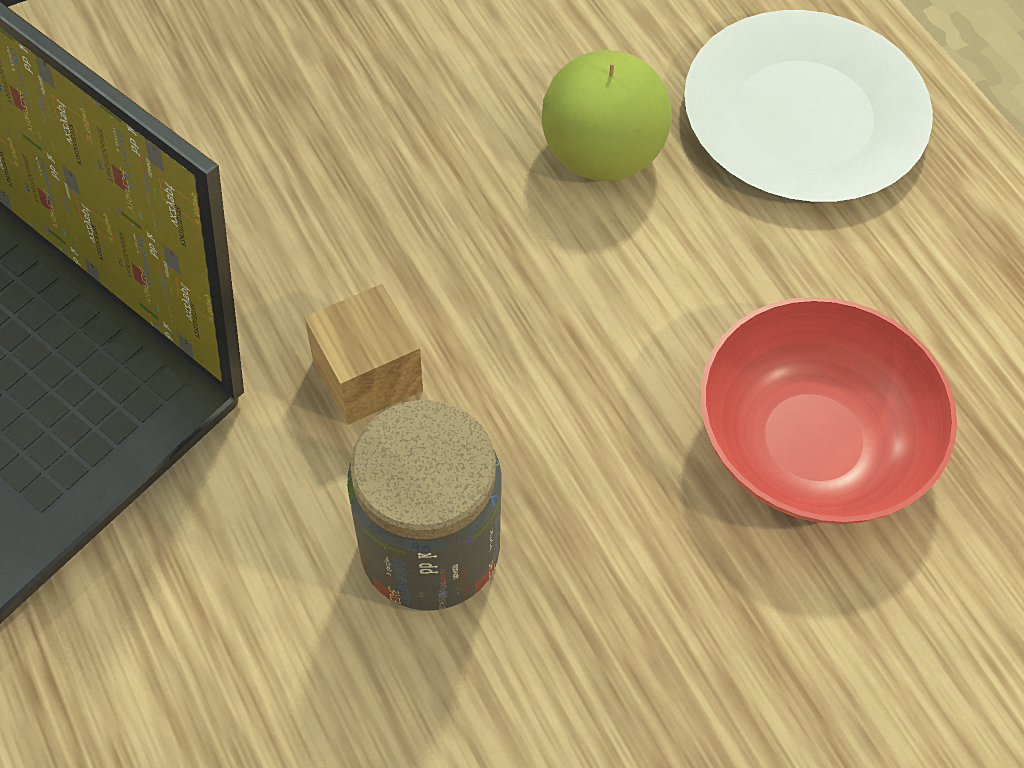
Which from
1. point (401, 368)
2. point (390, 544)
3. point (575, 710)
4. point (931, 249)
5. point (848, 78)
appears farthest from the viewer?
point (848, 78)

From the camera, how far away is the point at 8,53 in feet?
2.468

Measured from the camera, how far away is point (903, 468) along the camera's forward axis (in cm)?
82.7

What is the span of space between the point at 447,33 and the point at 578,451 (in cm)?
33.8

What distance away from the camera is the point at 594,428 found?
0.854 meters

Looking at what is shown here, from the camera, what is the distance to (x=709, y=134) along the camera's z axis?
3.108 ft

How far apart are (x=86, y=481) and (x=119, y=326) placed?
4.09 inches

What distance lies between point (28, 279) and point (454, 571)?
340 mm

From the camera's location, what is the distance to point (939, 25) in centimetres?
206.6

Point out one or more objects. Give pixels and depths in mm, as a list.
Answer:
- jar (426, 504): 707 mm
- bowl (828, 410): 858 mm

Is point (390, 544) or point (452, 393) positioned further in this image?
point (452, 393)

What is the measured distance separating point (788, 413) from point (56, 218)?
45.2 centimetres

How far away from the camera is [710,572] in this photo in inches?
31.89

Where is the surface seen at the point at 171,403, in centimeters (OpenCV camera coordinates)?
(-20.0, 1.1, 84.3)

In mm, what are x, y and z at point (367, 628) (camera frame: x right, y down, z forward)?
(-80, 135, 790)

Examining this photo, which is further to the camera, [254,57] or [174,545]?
[254,57]

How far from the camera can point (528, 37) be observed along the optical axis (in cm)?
100.5

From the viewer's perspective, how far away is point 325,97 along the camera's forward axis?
97.5 centimetres
